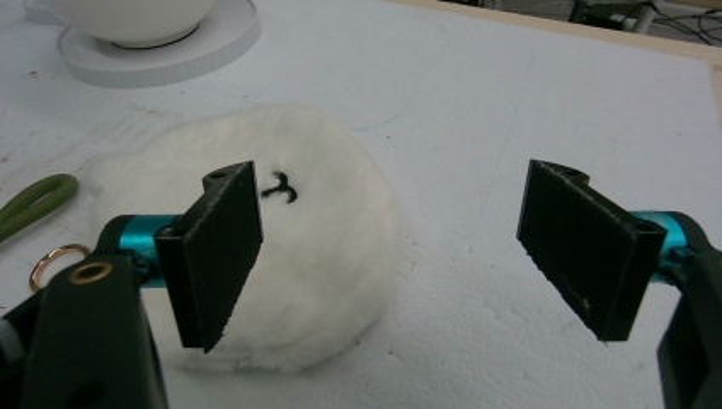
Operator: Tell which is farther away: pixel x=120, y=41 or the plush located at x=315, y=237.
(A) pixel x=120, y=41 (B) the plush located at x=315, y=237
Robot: A
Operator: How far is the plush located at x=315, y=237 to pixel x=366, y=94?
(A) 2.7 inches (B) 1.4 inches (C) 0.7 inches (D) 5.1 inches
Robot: D
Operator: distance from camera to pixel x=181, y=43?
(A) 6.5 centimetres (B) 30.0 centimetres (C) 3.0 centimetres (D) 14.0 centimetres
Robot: B
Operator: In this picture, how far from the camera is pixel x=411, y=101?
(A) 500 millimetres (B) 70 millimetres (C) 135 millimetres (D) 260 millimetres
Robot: D
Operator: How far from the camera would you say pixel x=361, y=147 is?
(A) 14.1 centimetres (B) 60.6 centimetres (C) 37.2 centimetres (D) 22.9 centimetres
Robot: D
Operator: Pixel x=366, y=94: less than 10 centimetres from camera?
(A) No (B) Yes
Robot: A
